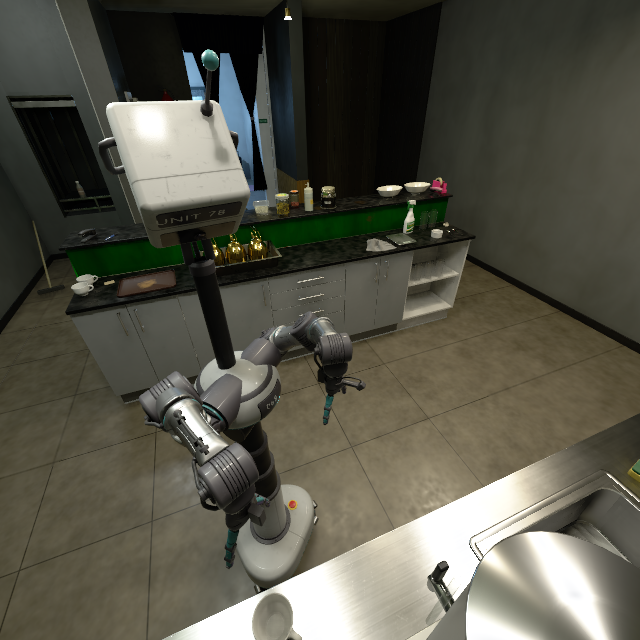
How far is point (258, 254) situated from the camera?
225.8 centimetres

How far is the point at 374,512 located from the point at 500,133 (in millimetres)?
3941

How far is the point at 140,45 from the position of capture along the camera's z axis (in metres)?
4.089

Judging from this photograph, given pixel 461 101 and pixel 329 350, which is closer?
pixel 329 350

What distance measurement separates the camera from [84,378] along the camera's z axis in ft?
8.572

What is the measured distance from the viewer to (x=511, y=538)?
1.148 ft

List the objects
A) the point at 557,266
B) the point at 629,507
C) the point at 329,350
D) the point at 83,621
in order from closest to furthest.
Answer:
the point at 329,350, the point at 629,507, the point at 83,621, the point at 557,266

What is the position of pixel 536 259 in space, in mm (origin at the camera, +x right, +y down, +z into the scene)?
(2337, -653, 3416)

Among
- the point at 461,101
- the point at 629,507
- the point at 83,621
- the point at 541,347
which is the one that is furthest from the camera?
the point at 461,101

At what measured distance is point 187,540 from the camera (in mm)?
1642

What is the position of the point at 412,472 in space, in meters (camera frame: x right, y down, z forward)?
(0.560, 0.923, 1.915)

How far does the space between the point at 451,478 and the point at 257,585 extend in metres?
1.186

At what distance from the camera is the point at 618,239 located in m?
2.701

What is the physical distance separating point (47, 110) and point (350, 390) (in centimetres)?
538.8

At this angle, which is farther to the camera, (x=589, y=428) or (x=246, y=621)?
(x=589, y=428)

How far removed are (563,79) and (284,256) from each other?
297.9 cm

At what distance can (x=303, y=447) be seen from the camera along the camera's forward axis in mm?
2064

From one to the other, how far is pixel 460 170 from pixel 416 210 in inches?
75.10

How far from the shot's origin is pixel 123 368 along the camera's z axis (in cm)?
215.2

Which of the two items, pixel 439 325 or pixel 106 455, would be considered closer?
pixel 106 455

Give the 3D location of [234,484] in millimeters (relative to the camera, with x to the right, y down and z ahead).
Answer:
(-109, 210, 403)

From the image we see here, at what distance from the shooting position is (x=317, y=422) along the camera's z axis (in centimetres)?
222.0

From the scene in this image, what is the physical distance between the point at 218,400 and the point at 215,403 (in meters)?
0.011
